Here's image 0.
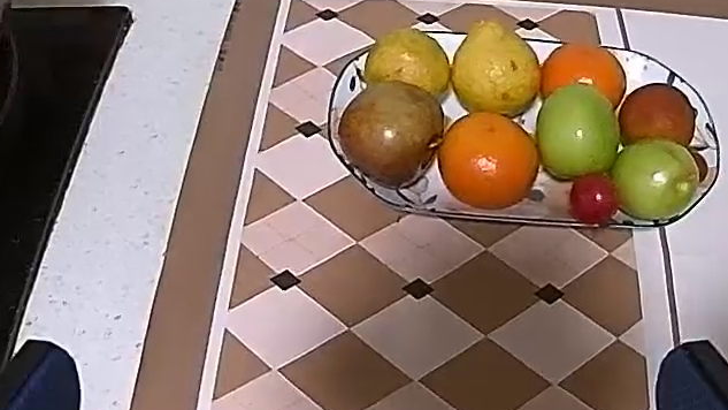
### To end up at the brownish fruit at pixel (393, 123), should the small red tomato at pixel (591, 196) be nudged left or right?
left

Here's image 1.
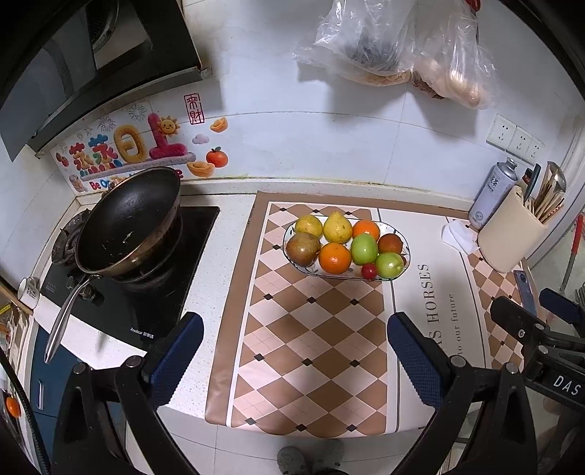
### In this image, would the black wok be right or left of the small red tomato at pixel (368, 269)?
left

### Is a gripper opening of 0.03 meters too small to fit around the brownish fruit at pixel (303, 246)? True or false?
true

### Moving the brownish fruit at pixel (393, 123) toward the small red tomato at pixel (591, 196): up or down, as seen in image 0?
down

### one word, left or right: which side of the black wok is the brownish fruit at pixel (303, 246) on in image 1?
right

